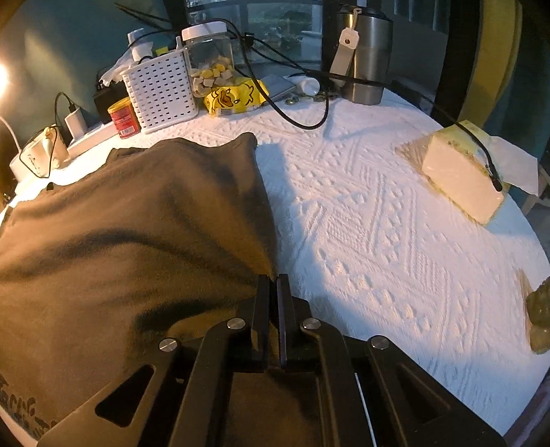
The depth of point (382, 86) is 26.7 centimeters.
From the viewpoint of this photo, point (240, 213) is 14.8 centimeters away.
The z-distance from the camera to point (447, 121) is 53.7 centimeters.
